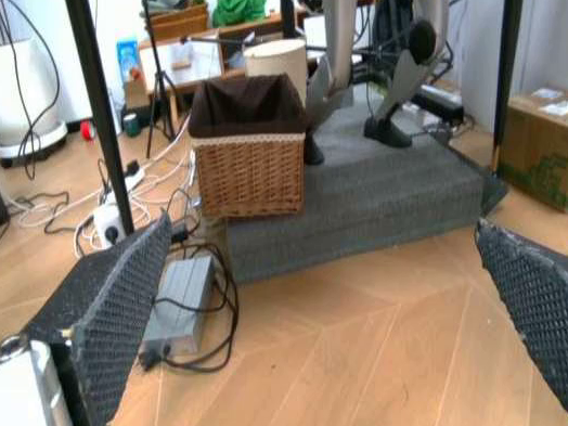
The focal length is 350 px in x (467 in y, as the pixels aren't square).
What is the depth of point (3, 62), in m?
1.89
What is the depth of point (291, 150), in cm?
95.9
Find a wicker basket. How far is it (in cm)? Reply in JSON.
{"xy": [262, 132], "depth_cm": 93.0}
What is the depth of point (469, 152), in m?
1.43
